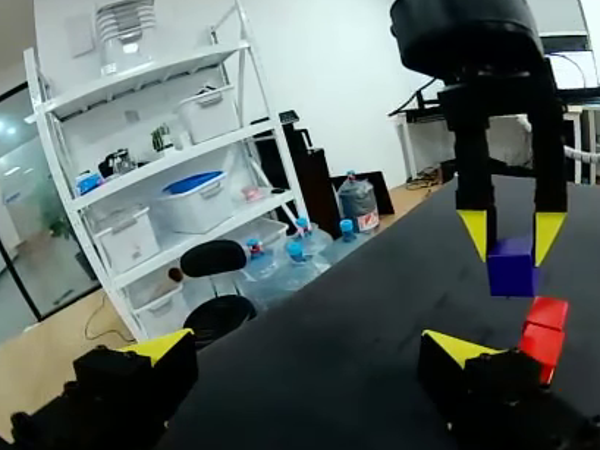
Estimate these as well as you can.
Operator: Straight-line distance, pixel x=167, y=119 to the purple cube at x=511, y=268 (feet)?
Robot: 6
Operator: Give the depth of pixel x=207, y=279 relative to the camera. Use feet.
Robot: 5
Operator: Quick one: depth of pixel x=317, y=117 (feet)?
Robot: 7
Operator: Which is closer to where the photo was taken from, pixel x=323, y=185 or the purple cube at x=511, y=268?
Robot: purple cube at x=511, y=268
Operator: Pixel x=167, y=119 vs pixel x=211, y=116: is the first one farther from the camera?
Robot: yep
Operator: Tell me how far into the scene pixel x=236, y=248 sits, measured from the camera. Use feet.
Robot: 4
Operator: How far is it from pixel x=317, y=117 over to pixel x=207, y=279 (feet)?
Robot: 5
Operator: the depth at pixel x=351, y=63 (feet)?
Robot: 7
